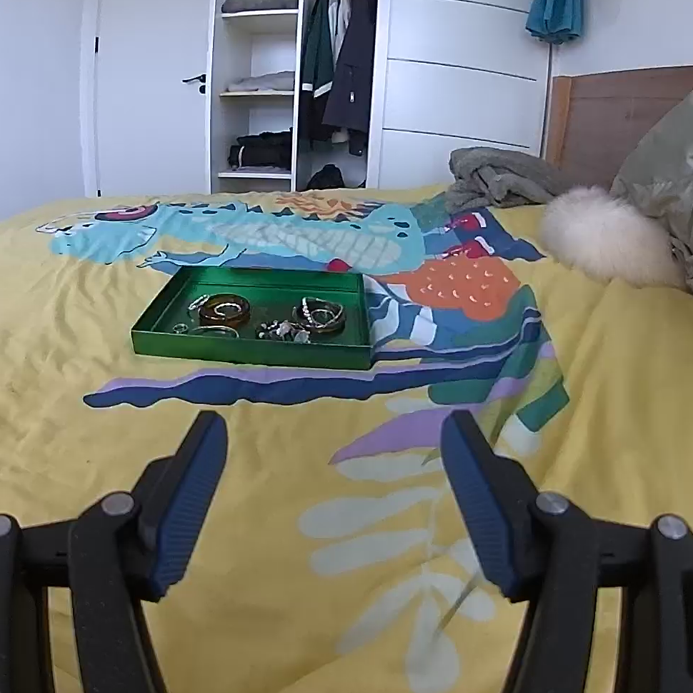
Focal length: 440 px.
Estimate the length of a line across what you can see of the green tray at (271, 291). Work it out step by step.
Physical size ≈ 31.4 cm
Opposite edges: (146, 310), (368, 322)
Size in pixels = √((368 − 146)² + (322 − 310)²) = 222 px
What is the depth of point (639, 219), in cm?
47.5
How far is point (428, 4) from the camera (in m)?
1.443
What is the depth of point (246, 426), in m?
0.415
